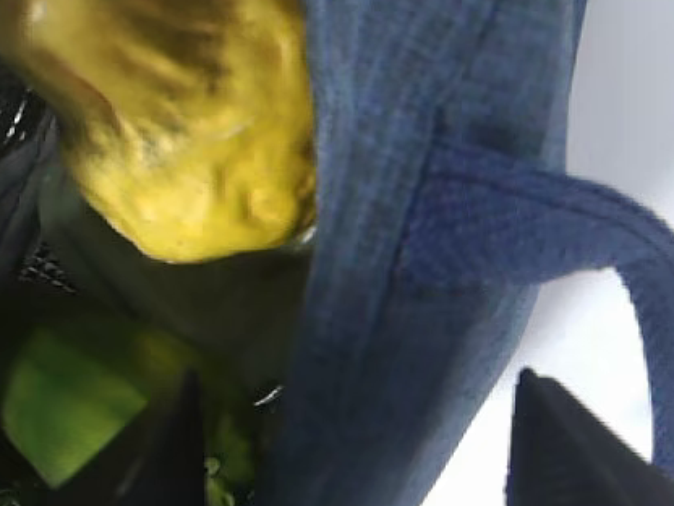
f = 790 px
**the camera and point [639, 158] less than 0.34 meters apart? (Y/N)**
Y

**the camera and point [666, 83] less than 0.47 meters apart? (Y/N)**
Y

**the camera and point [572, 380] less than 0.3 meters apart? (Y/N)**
Y

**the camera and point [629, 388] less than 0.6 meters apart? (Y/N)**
Y

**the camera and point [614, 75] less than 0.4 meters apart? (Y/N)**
Y

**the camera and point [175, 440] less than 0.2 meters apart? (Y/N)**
Y

